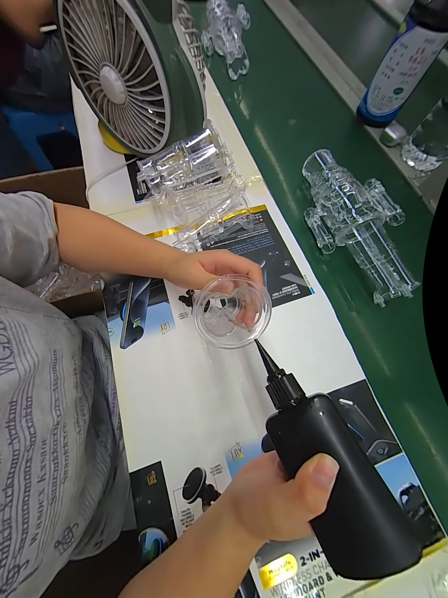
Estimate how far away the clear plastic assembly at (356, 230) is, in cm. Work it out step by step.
Edge pixels: (302, 168), (419, 285)
Physical size ≈ 28.2 cm
Apparent size = sqrt((419 - 302)^2 + (285 - 168)^2) = 165 px
Focal length ≈ 210 px
Distance = focal length * physical size / apparent size = 210 * 28.2 / 165 = 35.9 cm
